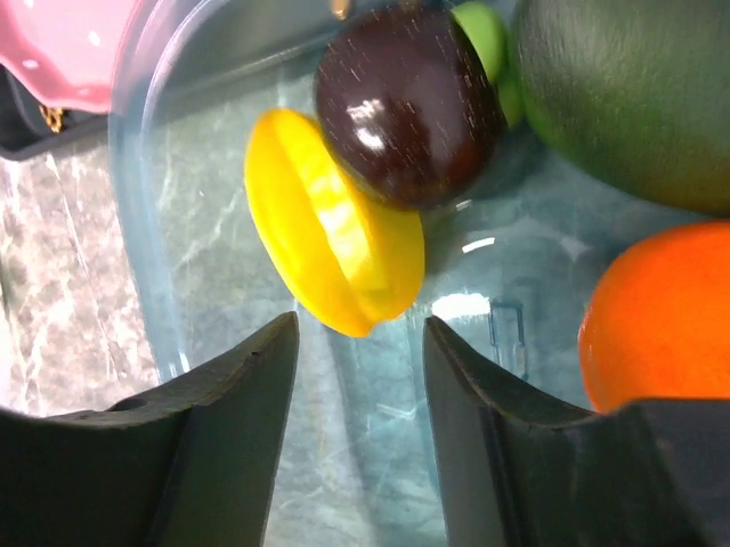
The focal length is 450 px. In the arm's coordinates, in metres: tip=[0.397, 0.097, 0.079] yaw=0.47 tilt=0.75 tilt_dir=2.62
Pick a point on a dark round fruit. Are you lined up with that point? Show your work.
Dark round fruit: pixel (408, 113)
Going straight down, the gripper lands at: (378, 312)
Gap right in the image ≈ 0.019 m
Gap up in the image ≈ 0.066 m
Image right, in the arm's axes = (cos(yaw), sin(yaw)) = (cos(0.47), sin(0.47)) = (0.892, 0.453)
Image up, in the arm's axes = (-sin(yaw), cos(yaw)) = (-0.453, 0.892)
Move = gap right * image right + gap up * image up = 0.019 * (0.892, 0.453) + 0.066 * (-0.453, 0.892) = (-0.013, 0.067) m
New position = tip + move = (0.397, 0.097) + (-0.013, 0.067) = (0.384, 0.164) m
Length of the move = sqrt((-0.013)^2 + 0.067^2) = 0.068 m
Lined up (within 0.02 m)? 0.068 >= 0.02, so no
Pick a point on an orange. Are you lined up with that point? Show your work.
Orange: pixel (655, 329)
Going straight down, the gripper lands at: (378, 312)
Gap right in the image ≈ 0.083 m
Gap up in the image ≈ 0.014 m, after correcting for the viewing angle (in raw pixels, the point is below the landing spot)
Image right, in the arm's axes = (cos(yaw), sin(yaw)) = (cos(0.47), sin(0.47)) = (0.892, 0.453)
Image up, in the arm's axes = (-sin(yaw), cos(yaw)) = (-0.453, 0.892)
Move = gap right * image right + gap up * image up = 0.083 * (0.892, 0.453) + 0.014 * (-0.453, 0.892) = (0.068, 0.050) m
New position = tip + move = (0.397, 0.097) + (0.068, 0.050) = (0.465, 0.147) m
Length of the move = sqrt(0.068^2 + 0.050^2) = 0.084 m
Lined up (within 0.02 m)? 0.084 >= 0.02, so no
